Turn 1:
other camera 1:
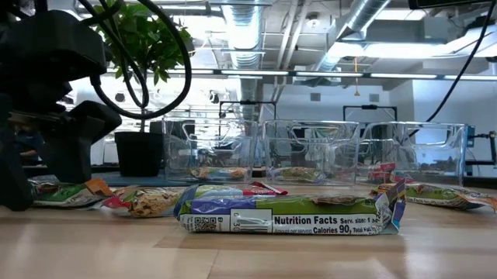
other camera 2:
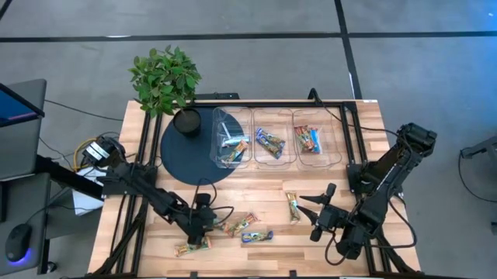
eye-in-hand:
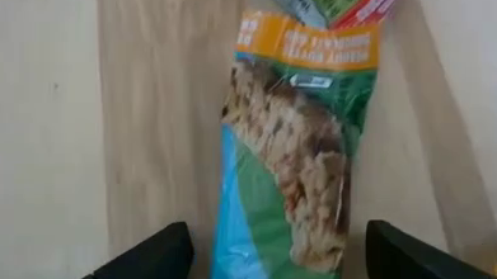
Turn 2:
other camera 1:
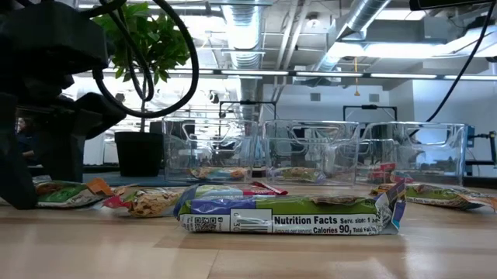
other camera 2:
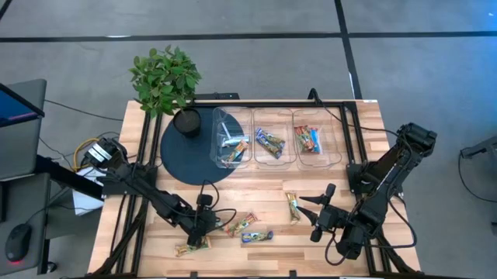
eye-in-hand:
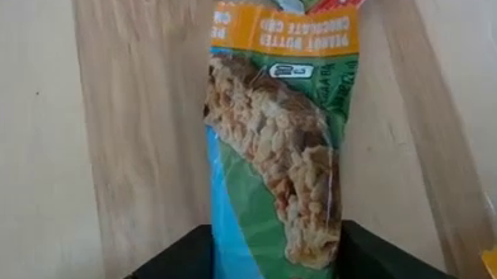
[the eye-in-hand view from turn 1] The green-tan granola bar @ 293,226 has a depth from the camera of 0.086 meters.
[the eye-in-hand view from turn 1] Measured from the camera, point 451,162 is 0.101 meters away.
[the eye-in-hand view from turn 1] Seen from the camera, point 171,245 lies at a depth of 0.088 meters.
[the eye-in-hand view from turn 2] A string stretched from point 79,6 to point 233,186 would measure 0.063 meters.
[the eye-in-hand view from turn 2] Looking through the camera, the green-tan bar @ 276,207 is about 0.087 meters away.
